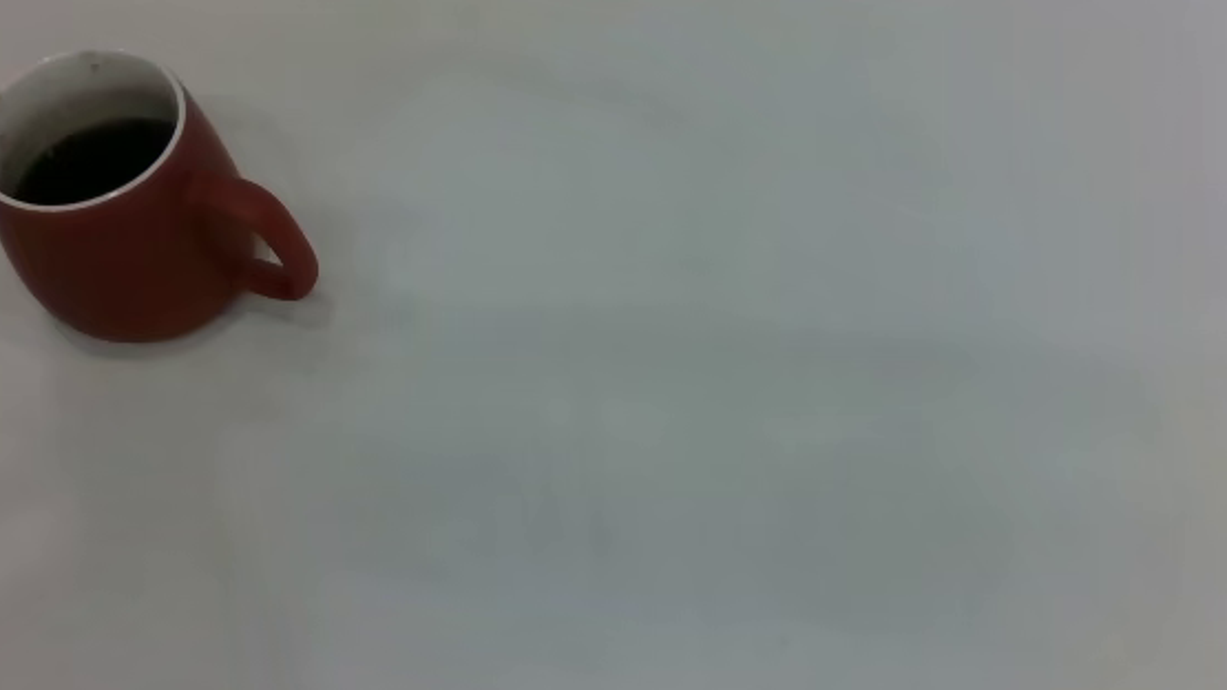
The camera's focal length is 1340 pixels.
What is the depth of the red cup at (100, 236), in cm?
53.4
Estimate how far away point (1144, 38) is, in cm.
64.3
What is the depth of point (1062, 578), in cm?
51.2
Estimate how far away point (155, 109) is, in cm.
52.6
